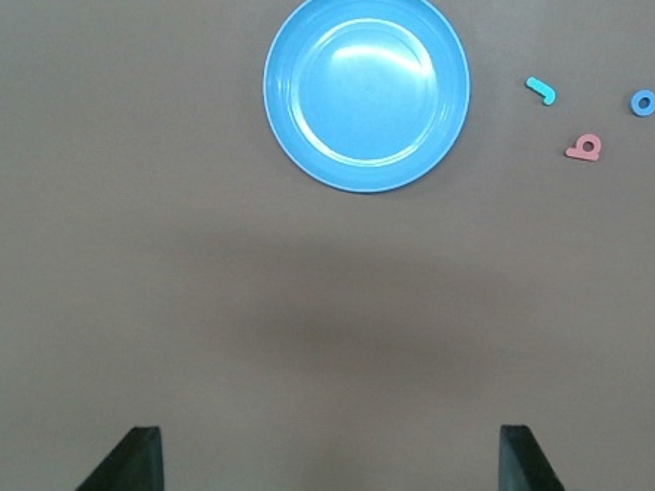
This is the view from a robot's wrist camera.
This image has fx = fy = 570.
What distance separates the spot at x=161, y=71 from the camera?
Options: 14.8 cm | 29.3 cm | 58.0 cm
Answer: 58.0 cm
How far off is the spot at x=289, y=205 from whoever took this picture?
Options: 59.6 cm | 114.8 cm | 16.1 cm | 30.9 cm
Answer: 59.6 cm
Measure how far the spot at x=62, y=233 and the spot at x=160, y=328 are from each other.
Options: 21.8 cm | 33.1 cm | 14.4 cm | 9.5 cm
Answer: 14.4 cm
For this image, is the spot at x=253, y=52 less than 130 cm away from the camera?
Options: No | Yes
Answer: Yes
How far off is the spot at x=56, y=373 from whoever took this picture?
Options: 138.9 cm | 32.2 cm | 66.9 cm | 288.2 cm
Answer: 66.9 cm
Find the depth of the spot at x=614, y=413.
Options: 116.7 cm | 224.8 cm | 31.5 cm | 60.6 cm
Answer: 60.6 cm
